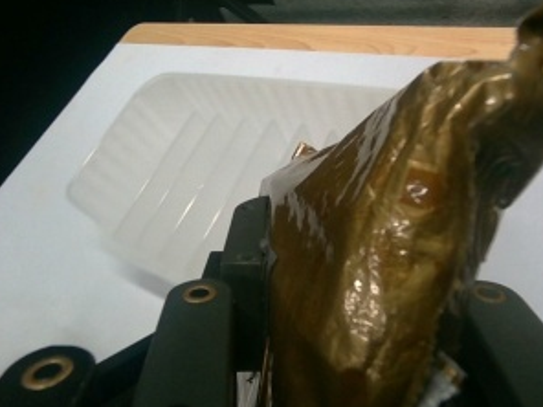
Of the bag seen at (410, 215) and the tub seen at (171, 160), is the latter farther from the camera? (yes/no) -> Yes
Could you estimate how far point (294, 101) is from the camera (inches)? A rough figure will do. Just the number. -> 11
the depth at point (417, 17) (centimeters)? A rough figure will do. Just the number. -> 128
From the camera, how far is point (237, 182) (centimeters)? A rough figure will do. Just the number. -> 30
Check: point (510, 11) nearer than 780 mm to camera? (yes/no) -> No
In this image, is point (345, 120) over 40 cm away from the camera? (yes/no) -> No
